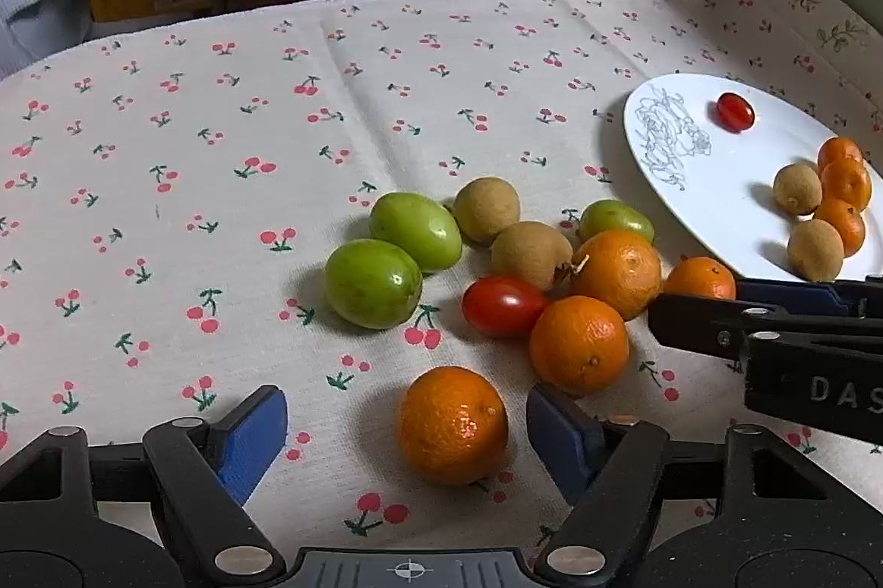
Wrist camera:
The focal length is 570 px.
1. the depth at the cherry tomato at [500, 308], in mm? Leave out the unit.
183
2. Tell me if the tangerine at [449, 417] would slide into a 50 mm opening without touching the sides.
Yes
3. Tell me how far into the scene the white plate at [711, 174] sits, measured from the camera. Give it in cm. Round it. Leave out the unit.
27
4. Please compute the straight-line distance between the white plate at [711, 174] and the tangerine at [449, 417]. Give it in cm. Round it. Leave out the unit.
21
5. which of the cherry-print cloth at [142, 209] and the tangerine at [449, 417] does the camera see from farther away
cherry-print cloth
